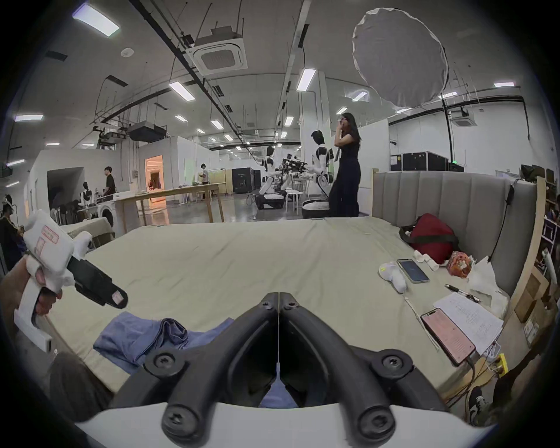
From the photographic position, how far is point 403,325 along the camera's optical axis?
24.4 cm

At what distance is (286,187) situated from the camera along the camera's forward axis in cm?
513.6

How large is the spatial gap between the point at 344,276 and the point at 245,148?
25.901 ft

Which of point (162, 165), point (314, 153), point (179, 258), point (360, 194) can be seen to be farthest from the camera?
point (162, 165)

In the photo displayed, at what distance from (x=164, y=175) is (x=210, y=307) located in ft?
25.891

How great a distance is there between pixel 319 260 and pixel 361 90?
8203 millimetres

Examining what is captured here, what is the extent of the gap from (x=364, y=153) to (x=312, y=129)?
3390 mm

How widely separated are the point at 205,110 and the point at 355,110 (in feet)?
23.093

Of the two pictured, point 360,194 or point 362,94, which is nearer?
point 360,194

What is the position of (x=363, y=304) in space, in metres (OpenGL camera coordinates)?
(0.199, -0.194, -0.336)

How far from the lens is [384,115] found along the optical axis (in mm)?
6166

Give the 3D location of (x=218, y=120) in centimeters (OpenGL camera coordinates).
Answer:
(-281.4, 478.7, -631.1)

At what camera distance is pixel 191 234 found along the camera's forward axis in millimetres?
916

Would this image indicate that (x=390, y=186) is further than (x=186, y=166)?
No

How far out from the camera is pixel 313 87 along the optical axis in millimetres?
4831

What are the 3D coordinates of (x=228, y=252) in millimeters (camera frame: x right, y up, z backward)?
(-215, -118, -659)

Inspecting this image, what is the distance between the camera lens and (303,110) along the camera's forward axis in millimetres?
5225

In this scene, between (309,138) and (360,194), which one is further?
(309,138)

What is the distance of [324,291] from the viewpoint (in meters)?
0.405

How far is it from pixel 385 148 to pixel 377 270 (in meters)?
2.621

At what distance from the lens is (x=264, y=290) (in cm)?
42.1

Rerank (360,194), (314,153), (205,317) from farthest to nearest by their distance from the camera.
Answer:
(360,194) > (314,153) > (205,317)

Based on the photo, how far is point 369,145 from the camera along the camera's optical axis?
101.57 inches
